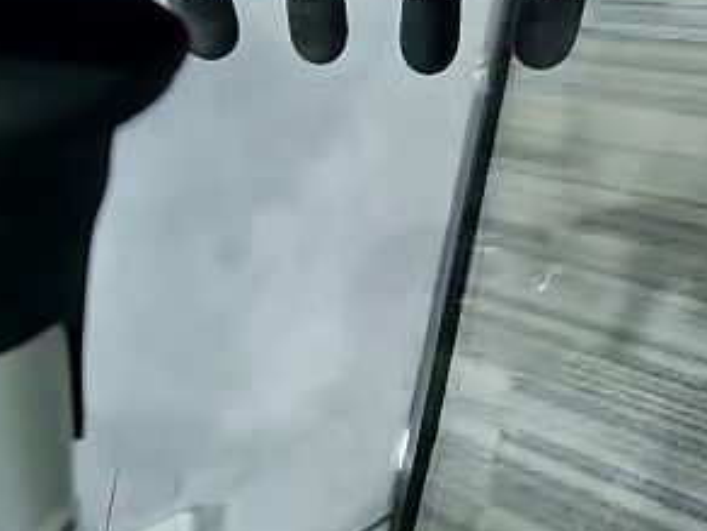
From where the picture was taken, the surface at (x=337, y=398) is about 60 cm away.
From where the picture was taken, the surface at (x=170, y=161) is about 39 cm away.
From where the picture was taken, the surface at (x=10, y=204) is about 7 cm away.
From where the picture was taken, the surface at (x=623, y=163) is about 63 cm away.
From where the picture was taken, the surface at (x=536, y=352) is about 68 cm away.
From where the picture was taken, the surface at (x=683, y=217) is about 61 cm away.
